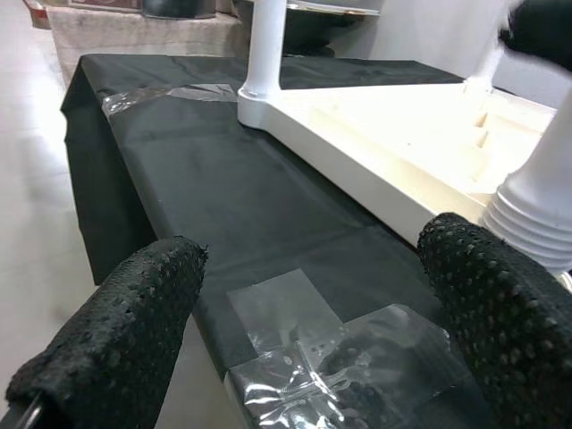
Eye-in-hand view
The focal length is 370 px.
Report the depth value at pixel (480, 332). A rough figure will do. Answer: Around 7cm.
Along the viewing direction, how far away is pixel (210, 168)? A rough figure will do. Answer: Around 33cm.
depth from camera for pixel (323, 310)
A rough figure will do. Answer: Around 21cm.
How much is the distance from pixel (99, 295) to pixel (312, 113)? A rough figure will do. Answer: Around 36cm.
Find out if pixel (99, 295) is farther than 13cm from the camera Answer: No.
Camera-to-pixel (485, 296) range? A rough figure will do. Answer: Around 7cm.
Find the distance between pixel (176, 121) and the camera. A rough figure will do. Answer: Around 40cm.
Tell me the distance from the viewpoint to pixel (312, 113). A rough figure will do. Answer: Around 40cm.
